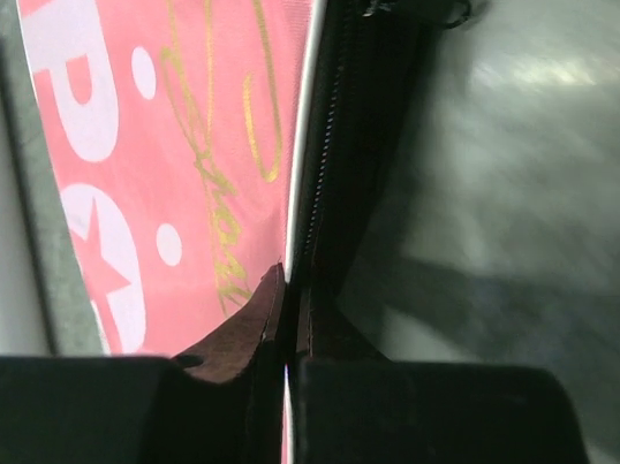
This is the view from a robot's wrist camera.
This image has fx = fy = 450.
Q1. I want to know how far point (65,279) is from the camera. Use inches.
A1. Approximately 15.2 in.

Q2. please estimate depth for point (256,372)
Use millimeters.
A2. Roughly 67 mm.

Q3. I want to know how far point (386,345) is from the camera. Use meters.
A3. Looks like 0.154 m.

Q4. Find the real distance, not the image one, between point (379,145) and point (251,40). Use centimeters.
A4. Estimated: 5.5 cm.

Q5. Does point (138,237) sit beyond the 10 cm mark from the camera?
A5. yep

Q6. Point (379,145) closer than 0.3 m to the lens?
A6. yep

